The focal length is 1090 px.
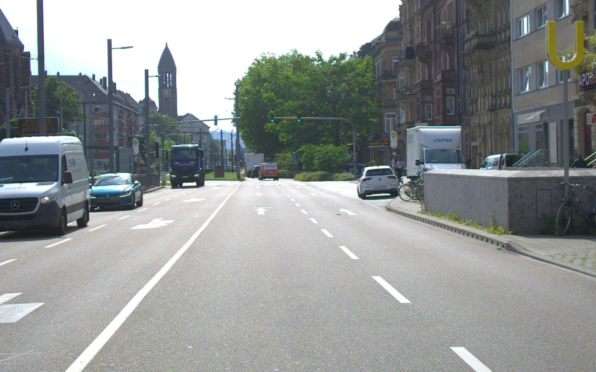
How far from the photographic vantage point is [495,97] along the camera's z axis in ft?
252

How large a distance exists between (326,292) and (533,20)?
5535cm

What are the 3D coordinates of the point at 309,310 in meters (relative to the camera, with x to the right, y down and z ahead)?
(0.13, 1.35, 11.91)

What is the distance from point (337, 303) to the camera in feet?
40.8

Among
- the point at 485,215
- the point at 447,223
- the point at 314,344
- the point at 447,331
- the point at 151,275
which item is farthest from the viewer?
the point at 447,223

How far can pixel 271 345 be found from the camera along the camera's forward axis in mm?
9398

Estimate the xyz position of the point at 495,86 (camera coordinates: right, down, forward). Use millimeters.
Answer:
(13707, -6848, 75430)

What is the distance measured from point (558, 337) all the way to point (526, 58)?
59435 millimetres

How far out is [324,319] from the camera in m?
11.2

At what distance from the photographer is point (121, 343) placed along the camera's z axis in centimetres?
958

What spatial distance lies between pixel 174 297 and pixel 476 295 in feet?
12.1

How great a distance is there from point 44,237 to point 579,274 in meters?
15.9

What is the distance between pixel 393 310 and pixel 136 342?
11.0ft

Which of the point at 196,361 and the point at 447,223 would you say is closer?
the point at 196,361

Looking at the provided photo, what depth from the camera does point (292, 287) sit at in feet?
46.5

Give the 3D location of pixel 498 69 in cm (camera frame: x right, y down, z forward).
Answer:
(1373, -794, 7437)

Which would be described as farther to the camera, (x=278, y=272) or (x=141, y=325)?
(x=278, y=272)

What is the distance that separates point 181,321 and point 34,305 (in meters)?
2.68

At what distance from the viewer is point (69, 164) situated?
29.7 metres

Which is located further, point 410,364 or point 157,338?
point 157,338

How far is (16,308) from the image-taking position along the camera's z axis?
40.9 ft

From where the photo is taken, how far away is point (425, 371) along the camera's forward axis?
8.31 m

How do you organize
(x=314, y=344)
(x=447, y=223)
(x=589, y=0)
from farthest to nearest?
(x=589, y=0), (x=447, y=223), (x=314, y=344)
